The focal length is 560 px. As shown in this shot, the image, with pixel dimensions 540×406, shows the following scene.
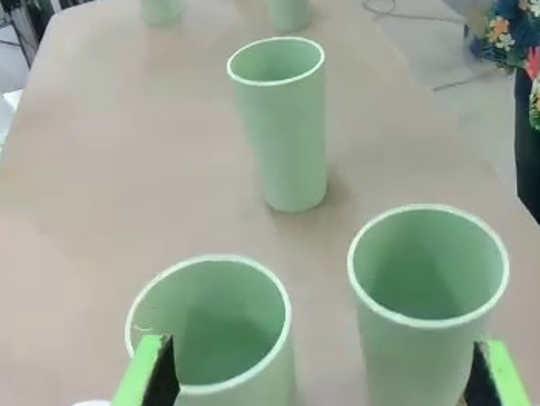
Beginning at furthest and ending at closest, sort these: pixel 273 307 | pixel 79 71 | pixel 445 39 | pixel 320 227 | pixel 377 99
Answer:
pixel 445 39 > pixel 79 71 > pixel 377 99 > pixel 320 227 > pixel 273 307

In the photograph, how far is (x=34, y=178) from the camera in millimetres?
686

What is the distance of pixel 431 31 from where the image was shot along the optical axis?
2730 millimetres

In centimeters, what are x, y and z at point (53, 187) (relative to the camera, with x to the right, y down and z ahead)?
(-27.3, -1.7, 66.6)

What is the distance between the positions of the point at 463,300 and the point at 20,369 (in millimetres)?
388

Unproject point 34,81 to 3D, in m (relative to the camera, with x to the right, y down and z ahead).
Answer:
(-0.412, -0.208, 0.897)

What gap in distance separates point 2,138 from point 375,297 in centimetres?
91.8

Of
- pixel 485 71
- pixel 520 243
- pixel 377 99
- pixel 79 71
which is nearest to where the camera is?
pixel 520 243

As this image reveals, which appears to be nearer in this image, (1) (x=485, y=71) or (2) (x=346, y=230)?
(2) (x=346, y=230)

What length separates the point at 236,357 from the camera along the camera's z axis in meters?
0.371

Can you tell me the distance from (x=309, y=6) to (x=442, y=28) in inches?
80.32

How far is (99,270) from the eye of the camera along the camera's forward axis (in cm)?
54.9

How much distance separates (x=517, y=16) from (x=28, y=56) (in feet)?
7.549

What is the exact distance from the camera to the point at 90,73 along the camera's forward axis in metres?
0.885

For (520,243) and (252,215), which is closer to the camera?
(520,243)

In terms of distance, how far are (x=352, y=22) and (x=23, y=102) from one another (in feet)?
1.845

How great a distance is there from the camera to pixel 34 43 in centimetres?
240.2

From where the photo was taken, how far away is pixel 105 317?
50.4 cm

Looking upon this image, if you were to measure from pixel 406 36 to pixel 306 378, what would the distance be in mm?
2582

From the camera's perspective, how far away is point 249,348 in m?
0.364

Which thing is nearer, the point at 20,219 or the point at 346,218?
the point at 346,218

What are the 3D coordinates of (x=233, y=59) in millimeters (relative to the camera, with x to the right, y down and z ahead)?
(-34, -132, 500)

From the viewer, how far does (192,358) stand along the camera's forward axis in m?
0.356
